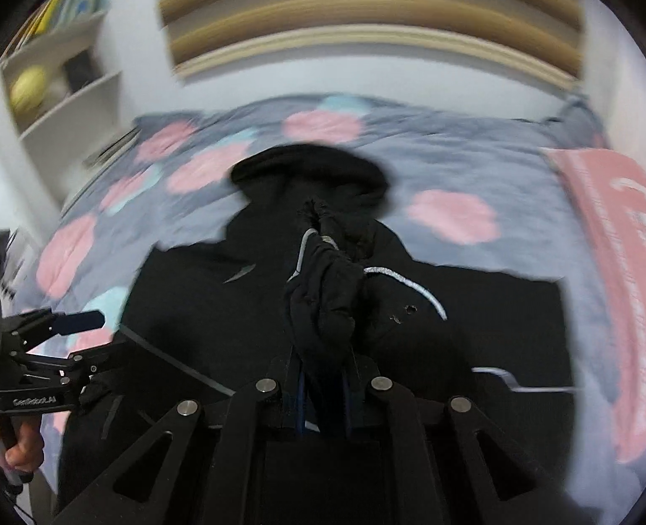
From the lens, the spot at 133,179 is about 651 mm away.
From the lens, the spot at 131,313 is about 308 mm away.
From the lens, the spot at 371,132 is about 600 mm away.
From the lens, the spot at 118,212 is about 532 mm away.
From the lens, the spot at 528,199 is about 404 mm away.
